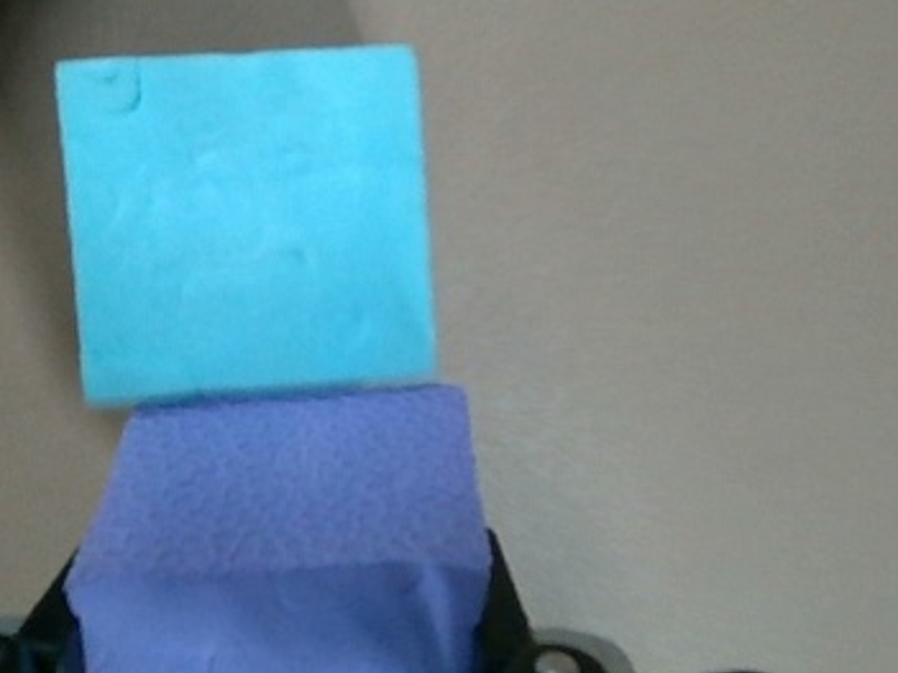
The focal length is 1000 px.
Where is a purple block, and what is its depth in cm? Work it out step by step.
Pixel: (282, 574)
Opposite edges: (78, 611), (479, 611)
Size in pixels = 479 − 78 = 401 px
True size ≈ 5.2 cm
Depth = focal length × true size ÷ size in pixels = 1000 × 5.2 ÷ 401 = 13.0 cm
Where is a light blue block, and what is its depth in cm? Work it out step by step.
Pixel: (249, 190)
Opposite edges: (73, 234), (423, 206)
Size in pixels = √((423 − 73)² + (234 − 206)²) = 351 px
True size ≈ 6.1 cm
Depth = focal length × true size ÷ size in pixels = 1000 × 6.1 ÷ 351 = 17.4 cm
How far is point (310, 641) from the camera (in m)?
0.13
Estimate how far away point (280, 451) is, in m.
0.15
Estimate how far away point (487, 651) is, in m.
0.12
